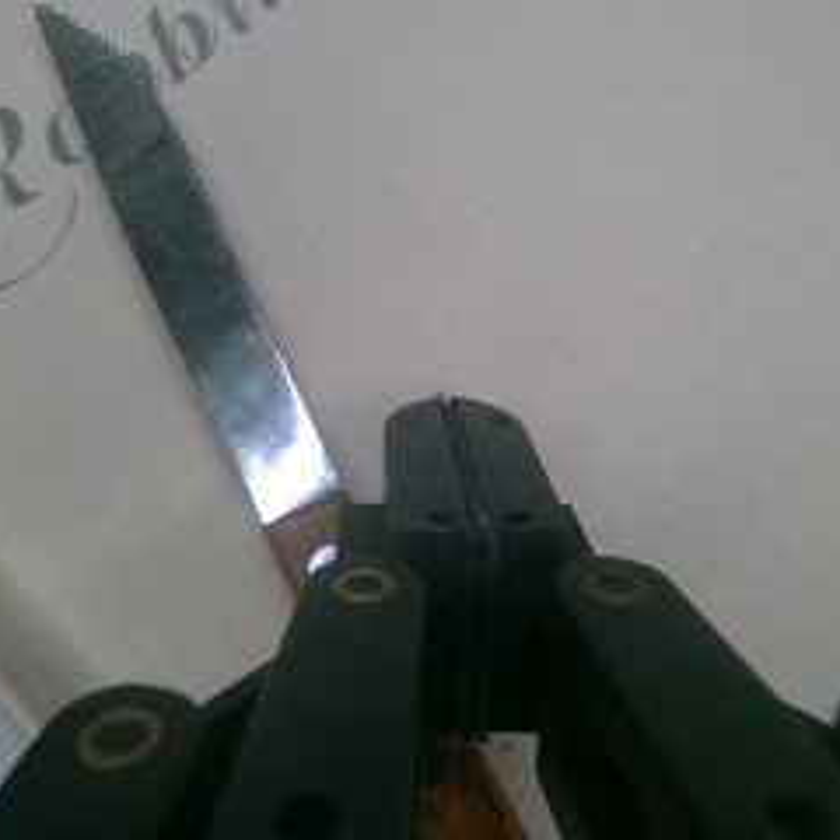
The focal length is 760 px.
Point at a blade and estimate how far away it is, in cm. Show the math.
Position in the image: (162, 211)
Opposite edges: (144, 268), (223, 231)
Size in pixels = √((223 - 144)² + (268 - 231)²) = 87 px
Actual size ≈ 1.5 cm
Distance from the camera = focal length · actual size / size in pixels = 760 · 1.5 / 87 = 13.1 cm
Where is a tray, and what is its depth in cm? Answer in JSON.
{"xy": [708, 229], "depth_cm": 12.9}
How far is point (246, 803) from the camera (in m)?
0.048
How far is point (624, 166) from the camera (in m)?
0.133
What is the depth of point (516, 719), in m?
0.078
